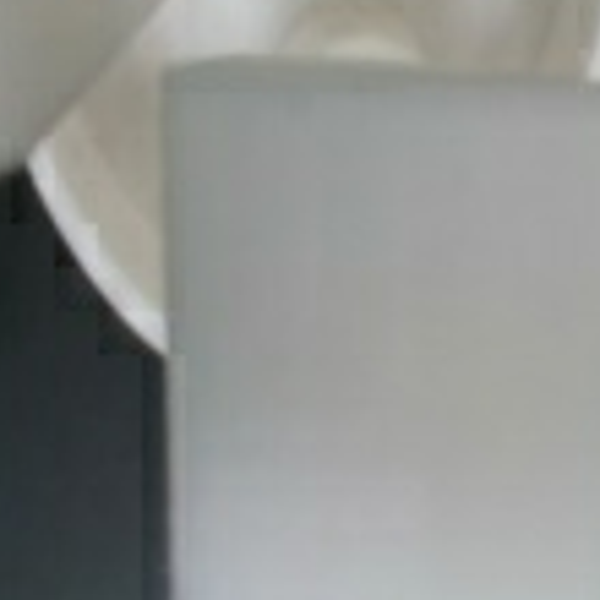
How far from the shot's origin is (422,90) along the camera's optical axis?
6.6 centimetres

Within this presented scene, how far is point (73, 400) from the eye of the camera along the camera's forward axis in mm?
171

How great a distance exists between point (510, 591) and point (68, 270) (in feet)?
0.372

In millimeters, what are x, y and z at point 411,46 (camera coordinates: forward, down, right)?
(153, -26, 20)

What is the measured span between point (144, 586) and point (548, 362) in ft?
0.413

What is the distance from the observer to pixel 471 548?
0.072 m

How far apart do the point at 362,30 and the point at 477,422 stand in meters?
0.084

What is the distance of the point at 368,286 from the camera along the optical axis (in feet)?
0.223

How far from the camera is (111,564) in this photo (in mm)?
178

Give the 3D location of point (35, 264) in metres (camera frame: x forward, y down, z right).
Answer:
(0.165, -0.004, -0.050)

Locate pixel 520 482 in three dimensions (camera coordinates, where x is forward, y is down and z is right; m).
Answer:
(0.071, 0.008, 0.018)

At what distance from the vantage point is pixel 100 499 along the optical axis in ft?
0.575

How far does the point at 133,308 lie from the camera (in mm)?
136

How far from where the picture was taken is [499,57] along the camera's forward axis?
6.20 inches

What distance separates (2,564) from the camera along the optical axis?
177 mm

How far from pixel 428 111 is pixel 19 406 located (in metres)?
0.125
